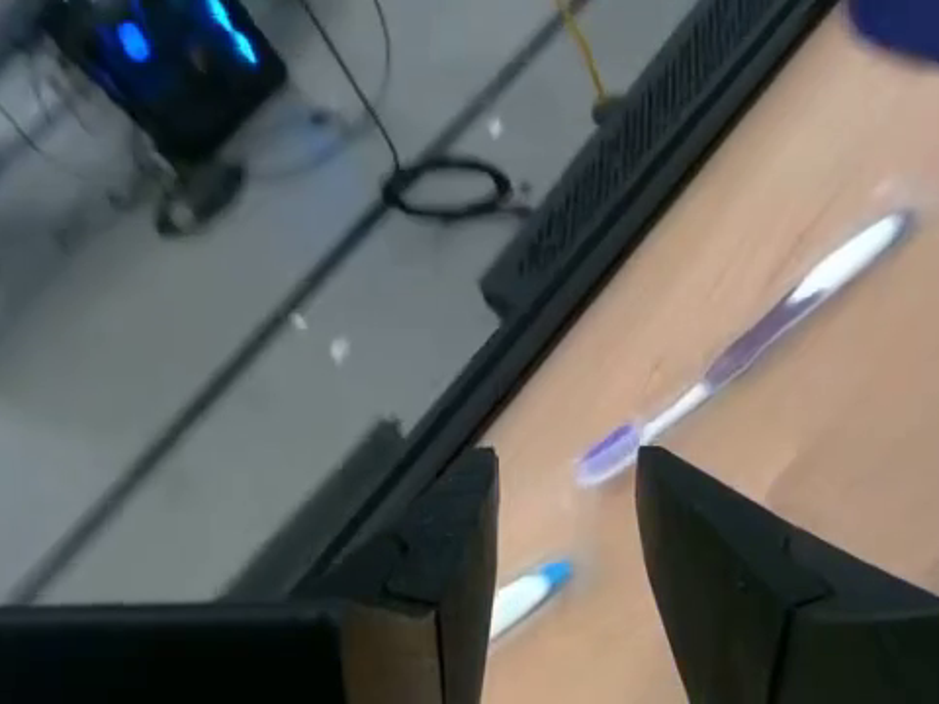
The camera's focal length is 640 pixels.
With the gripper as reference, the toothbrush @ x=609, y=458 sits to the right.
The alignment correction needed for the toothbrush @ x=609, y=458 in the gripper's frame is 3.1 cm to the right and 6.8 cm down.
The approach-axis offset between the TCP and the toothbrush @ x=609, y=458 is 12.7 cm.
